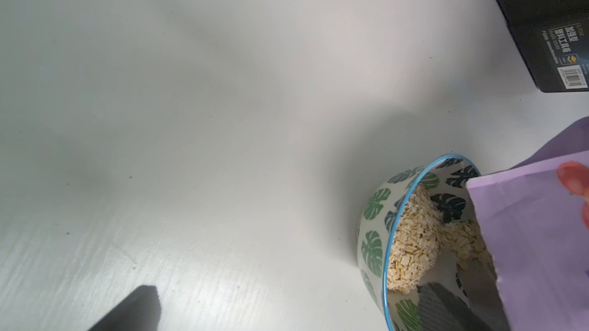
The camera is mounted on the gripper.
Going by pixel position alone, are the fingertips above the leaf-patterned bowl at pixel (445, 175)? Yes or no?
No.
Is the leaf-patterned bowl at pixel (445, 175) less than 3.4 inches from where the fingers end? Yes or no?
No.
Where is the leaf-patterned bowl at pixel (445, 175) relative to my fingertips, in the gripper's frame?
Right 4.5 inches, down 1.0 inches, forward 4.1 inches.
